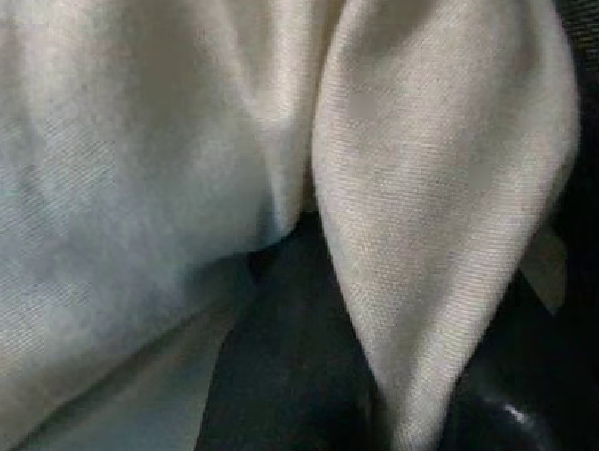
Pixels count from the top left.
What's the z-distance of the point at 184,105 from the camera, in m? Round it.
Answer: 0.06 m
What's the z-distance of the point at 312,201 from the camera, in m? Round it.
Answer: 0.07 m
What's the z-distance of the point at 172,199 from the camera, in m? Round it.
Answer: 0.06 m
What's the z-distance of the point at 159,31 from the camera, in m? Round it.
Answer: 0.06 m
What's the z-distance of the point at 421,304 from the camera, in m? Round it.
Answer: 0.06 m
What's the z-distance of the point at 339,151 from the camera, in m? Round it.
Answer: 0.06 m
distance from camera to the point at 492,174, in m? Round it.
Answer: 0.06 m
